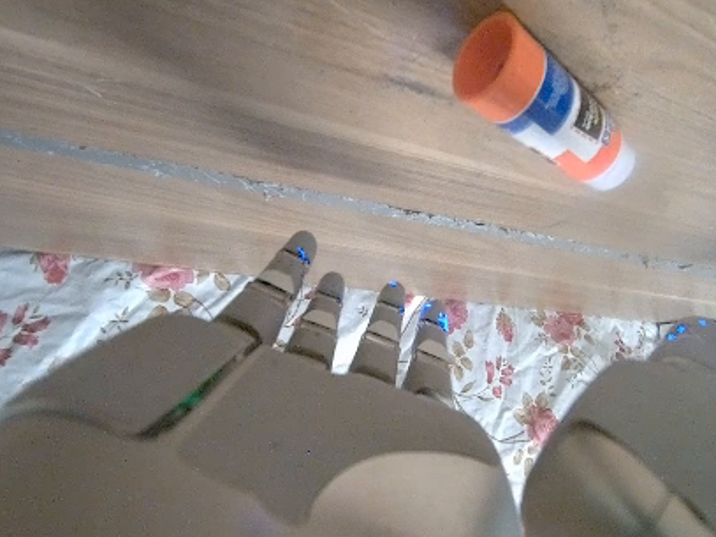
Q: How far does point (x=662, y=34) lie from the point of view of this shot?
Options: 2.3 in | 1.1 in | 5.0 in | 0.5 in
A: 5.0 in
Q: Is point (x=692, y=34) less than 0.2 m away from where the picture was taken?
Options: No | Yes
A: Yes
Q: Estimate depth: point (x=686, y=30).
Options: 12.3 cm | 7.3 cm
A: 12.3 cm
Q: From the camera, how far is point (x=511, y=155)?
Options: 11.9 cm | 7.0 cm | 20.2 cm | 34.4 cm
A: 20.2 cm
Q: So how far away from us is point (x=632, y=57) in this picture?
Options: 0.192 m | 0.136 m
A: 0.136 m
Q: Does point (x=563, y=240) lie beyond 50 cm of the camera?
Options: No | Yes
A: No
